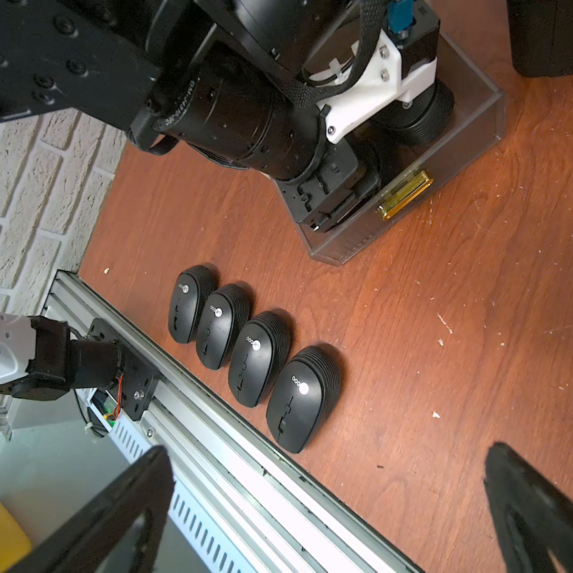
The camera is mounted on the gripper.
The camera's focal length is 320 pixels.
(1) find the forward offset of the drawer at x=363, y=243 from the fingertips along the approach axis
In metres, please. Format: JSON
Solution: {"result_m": 0.235}
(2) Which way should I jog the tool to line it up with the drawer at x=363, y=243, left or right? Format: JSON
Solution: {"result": "right"}
